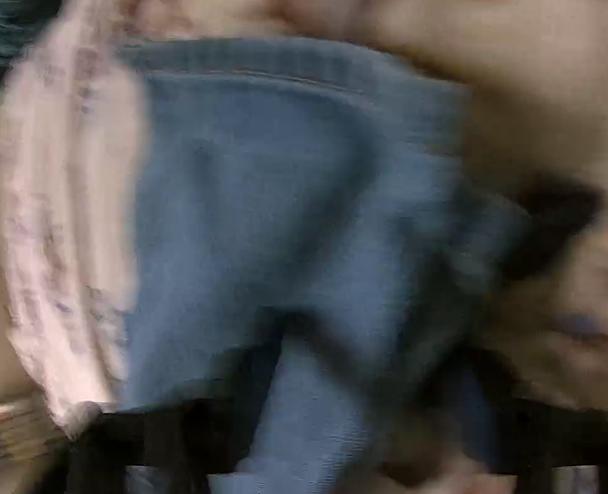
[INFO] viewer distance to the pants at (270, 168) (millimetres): 136
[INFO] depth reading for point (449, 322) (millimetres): 104
